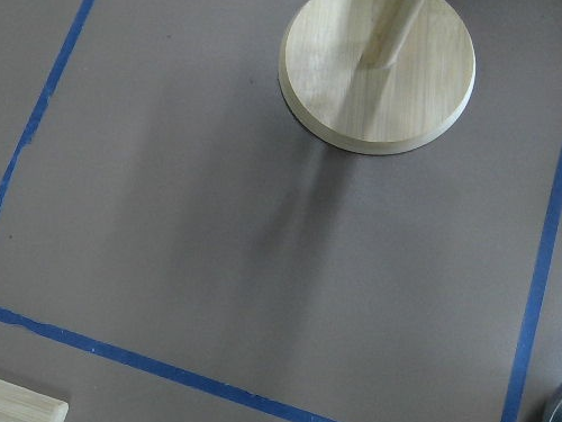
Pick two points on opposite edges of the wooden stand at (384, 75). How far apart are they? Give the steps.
Physical span: about 14.8 cm
Edges: (279, 75), (474, 75)
Span in pixels = 474 - 279 = 195 px
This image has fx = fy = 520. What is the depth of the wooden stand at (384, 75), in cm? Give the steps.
Distance = focal length * physical span / span in pixels = 520 * 14.8 / 195 = 39.5 cm
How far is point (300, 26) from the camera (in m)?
0.409
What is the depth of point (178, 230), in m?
0.392
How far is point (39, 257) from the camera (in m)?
0.392
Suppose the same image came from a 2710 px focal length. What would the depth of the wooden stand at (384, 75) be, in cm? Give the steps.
Distance = focal length * physical span / span in pixels = 2710 * 14.8 / 195 = 205.7 cm
